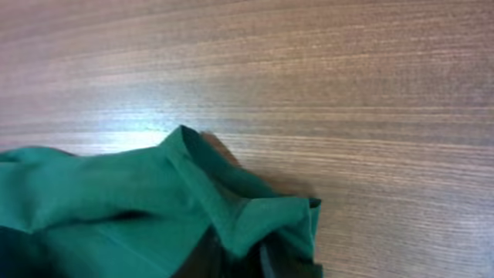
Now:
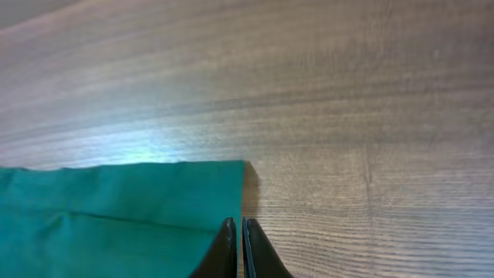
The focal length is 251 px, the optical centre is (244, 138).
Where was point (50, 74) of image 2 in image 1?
[62, 55]
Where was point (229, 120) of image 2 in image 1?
[297, 148]
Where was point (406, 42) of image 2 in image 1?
out of view
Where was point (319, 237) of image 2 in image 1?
out of view
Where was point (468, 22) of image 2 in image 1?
out of view
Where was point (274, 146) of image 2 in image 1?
[358, 193]
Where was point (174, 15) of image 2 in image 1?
out of view
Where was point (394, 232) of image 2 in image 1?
out of view
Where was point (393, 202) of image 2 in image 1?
out of view
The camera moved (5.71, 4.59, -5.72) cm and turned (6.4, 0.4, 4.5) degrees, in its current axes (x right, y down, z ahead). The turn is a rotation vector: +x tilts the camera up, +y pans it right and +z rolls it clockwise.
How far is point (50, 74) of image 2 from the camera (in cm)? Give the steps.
Match in image 1: (62, 55)
Lens distortion: small
Corrected for the turn = (62, 55) rotated by (-6.4, -0.4, -4.5) degrees = (59, 99)
Disparity in y = 99 - 74 = 25 px
Pixels from centre = 99 - 138 = -39 px
Depth = (focal length * move down - pixels from centre * move ahead) / disparity = (251 * 4.59 - (-39) * (-5.72)) / 25 = (1152.09 - 223.08) / 25 = 929.01 / 25 = 37.2 cm
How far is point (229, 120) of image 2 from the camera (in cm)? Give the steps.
Match in image 1: (297, 148)
Lens distortion: small
Corrected for the turn = (297, 148) rotated by (-6.4, -0.4, -4.5) degrees = (297, 172)
Disparity in x = 297 - 229 = 68 px
Pixels from centre = 297 - 244 = 53 px
Depth = (focal length * move right - pixels from centre * move ahead) / disparity = (251 * 5.71 - 53 * (-5.72)) / 68 = (1433.21 - (-303.16)) / 68 = 1736.37 / 68 = 25.5 cm
